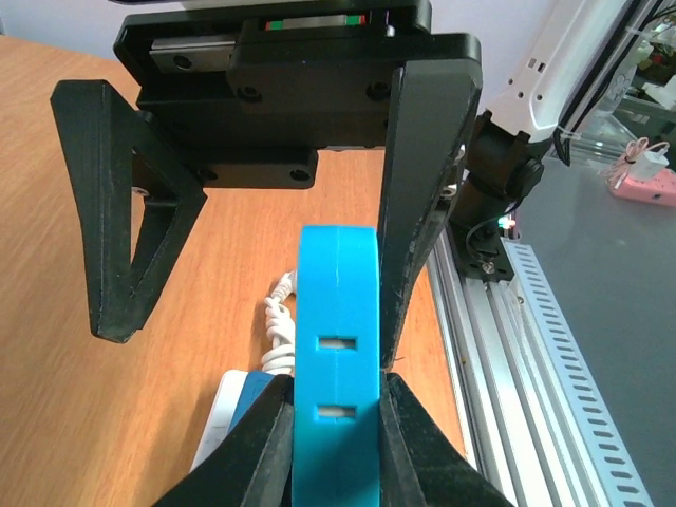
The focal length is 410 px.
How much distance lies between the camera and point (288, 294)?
388 mm

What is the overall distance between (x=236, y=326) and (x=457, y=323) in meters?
0.224

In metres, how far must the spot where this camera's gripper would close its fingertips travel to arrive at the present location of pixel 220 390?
0.218

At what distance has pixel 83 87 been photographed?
12.2 cm

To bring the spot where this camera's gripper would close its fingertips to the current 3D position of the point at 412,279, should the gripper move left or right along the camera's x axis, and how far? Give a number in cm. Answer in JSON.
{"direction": "right", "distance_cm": 2.3}

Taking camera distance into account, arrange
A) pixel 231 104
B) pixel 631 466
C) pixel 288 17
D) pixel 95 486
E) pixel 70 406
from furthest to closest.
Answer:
pixel 631 466 → pixel 70 406 → pixel 95 486 → pixel 231 104 → pixel 288 17

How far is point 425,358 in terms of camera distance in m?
0.382

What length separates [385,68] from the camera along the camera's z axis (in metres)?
0.110

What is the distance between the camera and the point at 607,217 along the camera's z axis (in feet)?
2.170

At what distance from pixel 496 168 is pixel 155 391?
0.394m

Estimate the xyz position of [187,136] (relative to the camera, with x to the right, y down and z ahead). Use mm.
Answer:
(-57, -44, 159)

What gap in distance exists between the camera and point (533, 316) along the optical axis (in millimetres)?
453

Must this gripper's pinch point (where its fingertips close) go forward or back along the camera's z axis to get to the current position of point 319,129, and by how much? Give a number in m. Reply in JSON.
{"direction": "forward", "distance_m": 0.052}

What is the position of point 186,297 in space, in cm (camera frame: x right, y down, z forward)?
(-13.3, 4.2, 37.1)

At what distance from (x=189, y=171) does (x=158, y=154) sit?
0.070ft

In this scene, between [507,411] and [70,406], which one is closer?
[70,406]

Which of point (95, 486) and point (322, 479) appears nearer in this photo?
point (322, 479)

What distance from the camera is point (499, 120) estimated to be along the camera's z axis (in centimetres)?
43.4

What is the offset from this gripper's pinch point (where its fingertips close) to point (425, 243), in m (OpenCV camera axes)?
(0.029, -0.036, 0.041)

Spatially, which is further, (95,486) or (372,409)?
(95,486)

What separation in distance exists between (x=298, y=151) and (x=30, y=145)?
463 mm

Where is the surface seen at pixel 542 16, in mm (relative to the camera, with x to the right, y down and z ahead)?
(333, -375, 657)

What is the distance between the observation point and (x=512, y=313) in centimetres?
44.9

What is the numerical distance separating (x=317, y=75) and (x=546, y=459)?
35.8cm

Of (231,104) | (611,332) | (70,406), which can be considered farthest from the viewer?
(611,332)

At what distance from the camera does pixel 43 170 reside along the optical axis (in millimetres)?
445

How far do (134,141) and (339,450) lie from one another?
0.374ft
